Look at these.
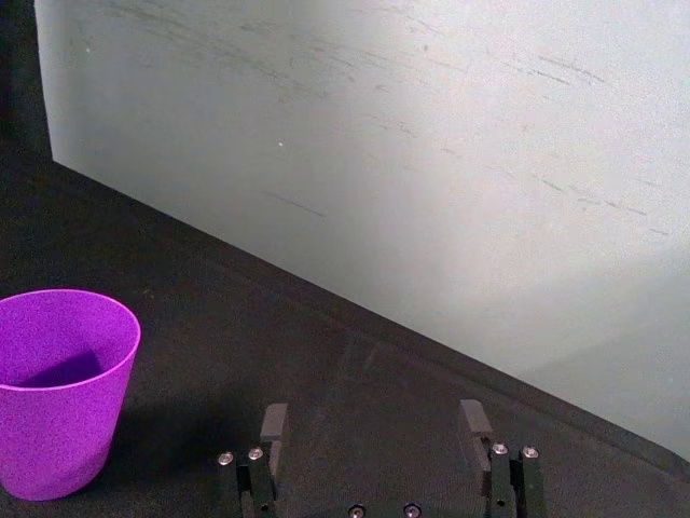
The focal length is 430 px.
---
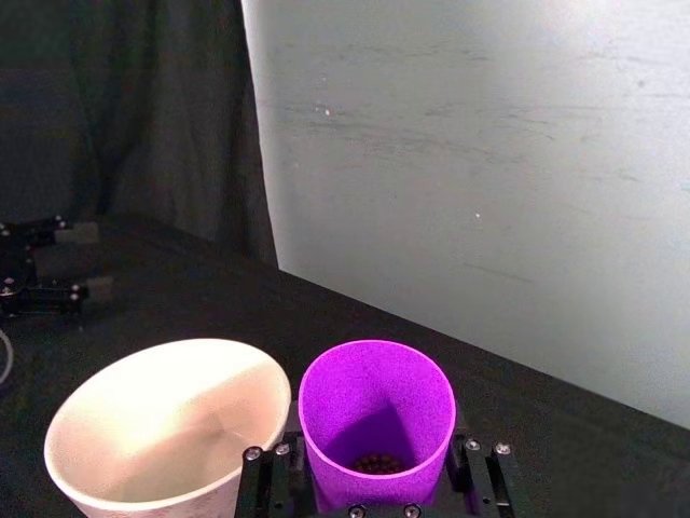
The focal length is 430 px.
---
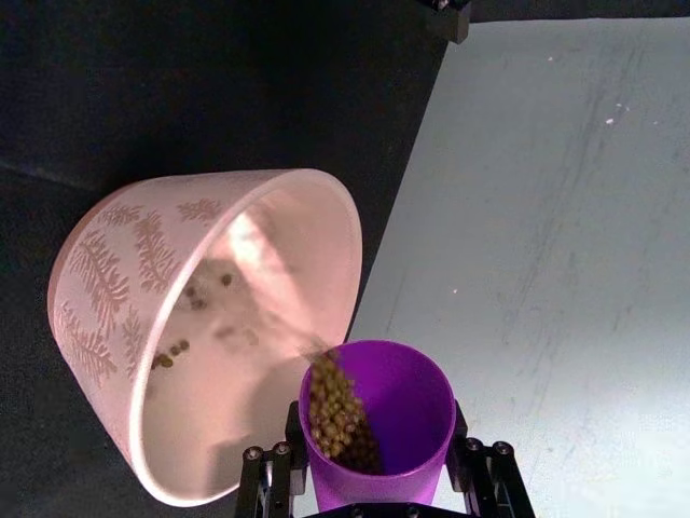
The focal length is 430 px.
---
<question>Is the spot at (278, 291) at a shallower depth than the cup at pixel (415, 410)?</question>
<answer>No.</answer>
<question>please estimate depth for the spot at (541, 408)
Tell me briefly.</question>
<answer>Maybe 64.2 centimetres.</answer>
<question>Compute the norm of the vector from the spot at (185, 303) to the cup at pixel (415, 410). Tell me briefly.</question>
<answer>Straight line: 12.3 centimetres.</answer>
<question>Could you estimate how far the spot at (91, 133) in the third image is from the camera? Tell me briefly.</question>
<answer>Approximately 16.1 centimetres.</answer>
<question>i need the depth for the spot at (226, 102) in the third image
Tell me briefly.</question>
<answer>21.5 centimetres from the camera.</answer>
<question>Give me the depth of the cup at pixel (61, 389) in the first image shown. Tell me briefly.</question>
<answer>Close to 16.0 centimetres.</answer>
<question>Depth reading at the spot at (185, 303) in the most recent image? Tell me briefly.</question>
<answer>Maybe 21.3 centimetres.</answer>
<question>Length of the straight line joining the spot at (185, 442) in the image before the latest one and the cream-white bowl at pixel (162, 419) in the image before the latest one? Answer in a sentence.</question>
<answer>I get 2.4 centimetres.</answer>
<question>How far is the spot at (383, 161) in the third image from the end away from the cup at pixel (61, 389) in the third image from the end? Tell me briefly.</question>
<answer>57.8 centimetres or so.</answer>
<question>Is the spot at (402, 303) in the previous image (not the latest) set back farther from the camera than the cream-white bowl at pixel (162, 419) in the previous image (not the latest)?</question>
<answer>Yes.</answer>
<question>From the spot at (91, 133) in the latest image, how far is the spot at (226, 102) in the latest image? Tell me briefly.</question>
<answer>About 7.3 centimetres apart.</answer>
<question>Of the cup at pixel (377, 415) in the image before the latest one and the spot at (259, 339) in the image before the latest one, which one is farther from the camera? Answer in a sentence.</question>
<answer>It would be the spot at (259, 339) in the image before the latest one.</answer>
